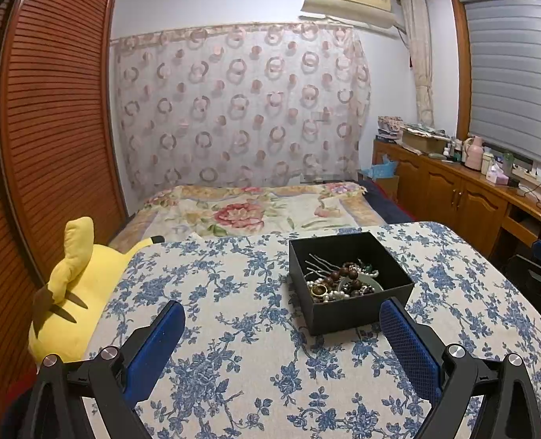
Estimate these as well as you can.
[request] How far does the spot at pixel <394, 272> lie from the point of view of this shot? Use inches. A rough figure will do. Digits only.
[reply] 11
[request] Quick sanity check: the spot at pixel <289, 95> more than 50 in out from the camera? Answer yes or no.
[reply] yes
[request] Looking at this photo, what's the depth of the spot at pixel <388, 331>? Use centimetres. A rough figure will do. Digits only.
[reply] 9
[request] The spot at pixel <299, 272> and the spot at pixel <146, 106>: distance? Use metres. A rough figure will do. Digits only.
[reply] 2.15
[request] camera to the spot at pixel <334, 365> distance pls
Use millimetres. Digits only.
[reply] 216
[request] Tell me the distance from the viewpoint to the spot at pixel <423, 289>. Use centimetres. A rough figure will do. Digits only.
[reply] 30
